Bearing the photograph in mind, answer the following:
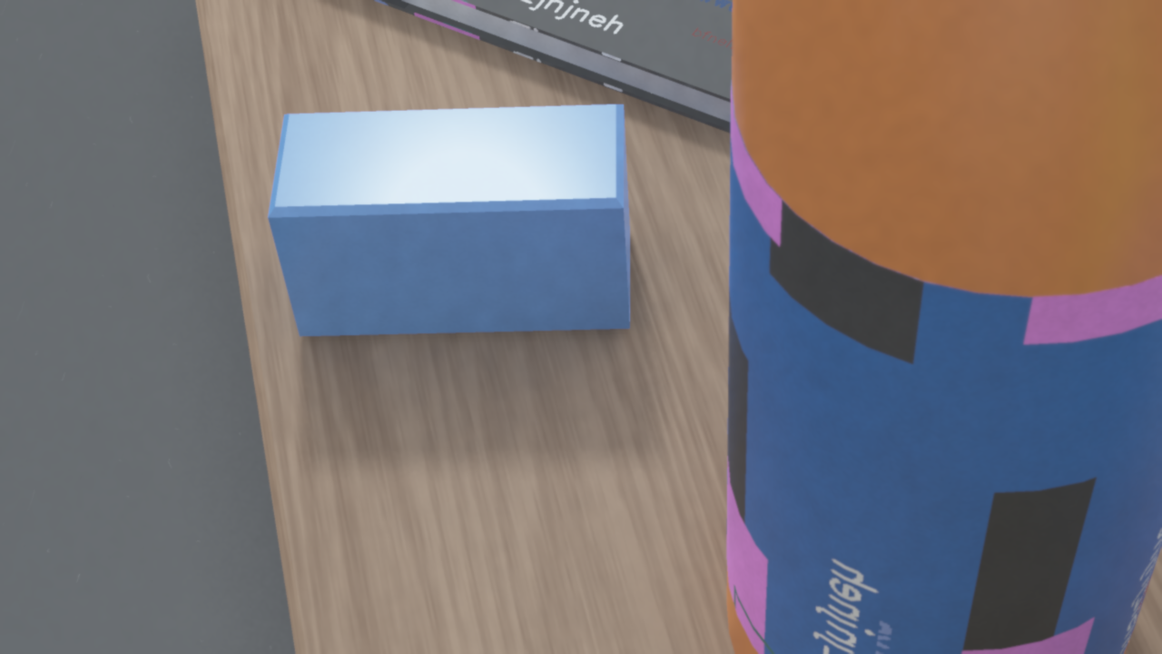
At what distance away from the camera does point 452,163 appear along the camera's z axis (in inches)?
13.47

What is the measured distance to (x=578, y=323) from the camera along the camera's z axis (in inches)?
14.17

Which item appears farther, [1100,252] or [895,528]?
[895,528]

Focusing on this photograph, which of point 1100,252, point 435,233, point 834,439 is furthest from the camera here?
point 435,233

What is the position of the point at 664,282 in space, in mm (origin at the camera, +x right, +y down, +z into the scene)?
(16, -9, 369)

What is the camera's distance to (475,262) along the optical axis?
347 millimetres

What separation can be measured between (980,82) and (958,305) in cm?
3.0

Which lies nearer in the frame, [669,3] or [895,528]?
[895,528]

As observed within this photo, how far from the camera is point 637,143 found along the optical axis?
394mm

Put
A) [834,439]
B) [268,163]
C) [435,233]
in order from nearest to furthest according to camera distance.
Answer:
[834,439] < [435,233] < [268,163]

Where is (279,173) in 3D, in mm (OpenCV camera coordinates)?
(-54, -28, 343)

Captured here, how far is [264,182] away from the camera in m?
0.392

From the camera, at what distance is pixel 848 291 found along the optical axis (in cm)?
21.8

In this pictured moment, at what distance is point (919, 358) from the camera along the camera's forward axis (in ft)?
0.719

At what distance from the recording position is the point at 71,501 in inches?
45.39

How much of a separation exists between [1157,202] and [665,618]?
0.147 meters

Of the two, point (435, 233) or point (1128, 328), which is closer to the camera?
point (1128, 328)

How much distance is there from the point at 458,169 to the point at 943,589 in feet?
0.421

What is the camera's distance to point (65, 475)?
1.166m

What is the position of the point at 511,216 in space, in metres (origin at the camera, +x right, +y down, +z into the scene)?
(-0.012, -0.019, 0.337)

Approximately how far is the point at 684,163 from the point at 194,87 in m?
1.044

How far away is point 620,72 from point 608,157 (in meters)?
0.065

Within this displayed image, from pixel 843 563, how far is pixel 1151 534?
0.140 ft
